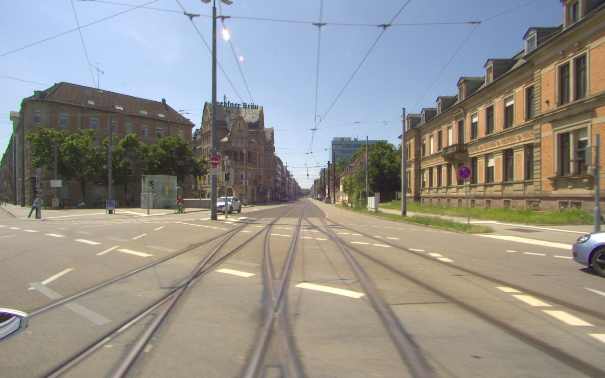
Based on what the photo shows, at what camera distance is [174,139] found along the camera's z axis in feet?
167

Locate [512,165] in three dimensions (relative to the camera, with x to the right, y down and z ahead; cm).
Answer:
(1745, -232, 2581)

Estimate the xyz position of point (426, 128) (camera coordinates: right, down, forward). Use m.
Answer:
(16.93, -8.71, 42.32)

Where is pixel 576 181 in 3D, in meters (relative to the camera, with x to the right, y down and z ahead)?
(16.05, -0.76, 18.16)

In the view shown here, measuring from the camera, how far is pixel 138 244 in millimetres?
9854

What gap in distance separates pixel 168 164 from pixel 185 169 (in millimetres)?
4190

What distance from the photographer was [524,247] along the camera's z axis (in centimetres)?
1031

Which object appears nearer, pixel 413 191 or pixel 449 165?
pixel 449 165

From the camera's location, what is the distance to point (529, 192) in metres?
23.0

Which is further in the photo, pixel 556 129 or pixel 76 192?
pixel 76 192

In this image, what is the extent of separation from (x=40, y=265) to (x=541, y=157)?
26219 millimetres

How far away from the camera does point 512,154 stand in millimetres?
25476

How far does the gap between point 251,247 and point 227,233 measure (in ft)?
12.8

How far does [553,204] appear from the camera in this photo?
19811mm

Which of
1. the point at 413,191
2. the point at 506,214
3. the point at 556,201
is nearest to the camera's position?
the point at 556,201

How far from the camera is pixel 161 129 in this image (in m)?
58.7

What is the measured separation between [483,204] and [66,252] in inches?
1223

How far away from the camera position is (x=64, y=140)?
132 ft

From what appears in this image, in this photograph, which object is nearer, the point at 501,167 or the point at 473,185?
the point at 501,167

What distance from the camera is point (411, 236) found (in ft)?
41.7

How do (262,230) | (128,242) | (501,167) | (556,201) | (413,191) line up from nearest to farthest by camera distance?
(128,242) → (262,230) → (556,201) → (501,167) → (413,191)

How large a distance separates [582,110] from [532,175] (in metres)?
6.83

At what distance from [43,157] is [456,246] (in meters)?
48.3
